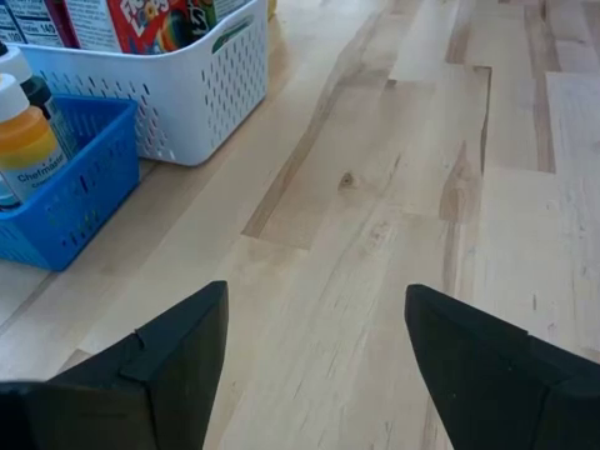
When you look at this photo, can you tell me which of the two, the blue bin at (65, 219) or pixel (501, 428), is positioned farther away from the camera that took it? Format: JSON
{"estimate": "blue bin at (65, 219)"}
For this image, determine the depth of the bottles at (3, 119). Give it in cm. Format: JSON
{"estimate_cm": 19.1}
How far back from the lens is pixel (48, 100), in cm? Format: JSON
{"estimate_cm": 23.2}
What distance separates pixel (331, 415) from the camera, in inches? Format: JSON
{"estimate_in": 6.5}
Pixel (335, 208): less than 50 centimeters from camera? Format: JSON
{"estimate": true}
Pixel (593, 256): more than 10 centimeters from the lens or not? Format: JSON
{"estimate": true}
